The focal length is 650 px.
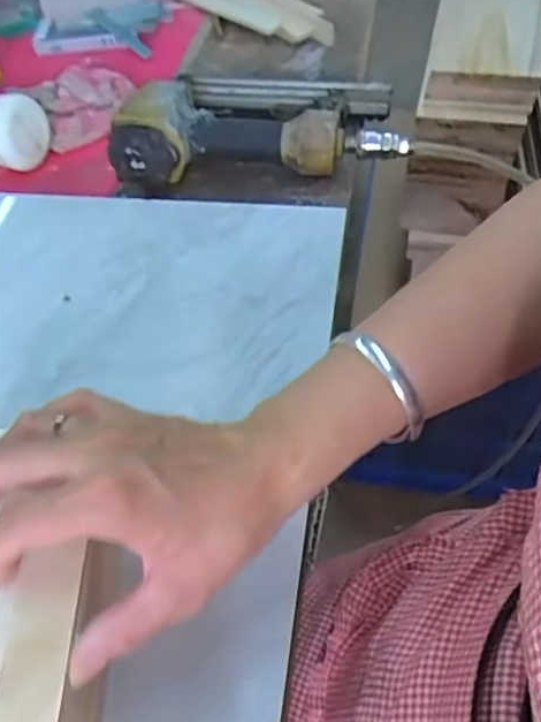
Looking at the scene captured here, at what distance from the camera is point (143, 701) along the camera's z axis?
30.7cm

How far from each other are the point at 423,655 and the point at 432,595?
3.6cm

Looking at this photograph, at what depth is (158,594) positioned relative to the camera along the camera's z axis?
0.272m

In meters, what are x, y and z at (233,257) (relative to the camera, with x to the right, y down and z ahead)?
(-0.030, -0.081, 0.512)

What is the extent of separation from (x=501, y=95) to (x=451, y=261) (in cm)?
37.3

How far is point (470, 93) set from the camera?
0.632m

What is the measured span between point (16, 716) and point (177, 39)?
739 mm

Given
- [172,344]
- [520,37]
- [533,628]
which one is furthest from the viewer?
[520,37]

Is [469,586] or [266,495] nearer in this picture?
[266,495]

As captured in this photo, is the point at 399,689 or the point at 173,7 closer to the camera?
the point at 399,689

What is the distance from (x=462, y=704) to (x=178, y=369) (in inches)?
10.33

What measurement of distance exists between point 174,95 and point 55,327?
245mm

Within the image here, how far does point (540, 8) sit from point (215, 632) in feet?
2.285

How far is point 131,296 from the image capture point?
19.23 inches

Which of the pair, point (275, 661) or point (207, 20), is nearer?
point (275, 661)

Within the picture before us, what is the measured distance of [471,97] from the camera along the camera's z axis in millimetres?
632

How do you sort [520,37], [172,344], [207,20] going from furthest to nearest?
[207,20] > [520,37] > [172,344]

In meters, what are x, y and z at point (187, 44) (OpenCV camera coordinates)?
(-0.099, -0.369, 0.776)

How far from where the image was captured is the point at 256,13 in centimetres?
77.2

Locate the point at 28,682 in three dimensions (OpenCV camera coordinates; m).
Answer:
(-0.103, 0.137, 0.263)

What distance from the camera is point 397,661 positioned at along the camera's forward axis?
1.114 ft

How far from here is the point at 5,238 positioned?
535 mm

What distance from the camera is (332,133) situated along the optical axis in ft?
1.787
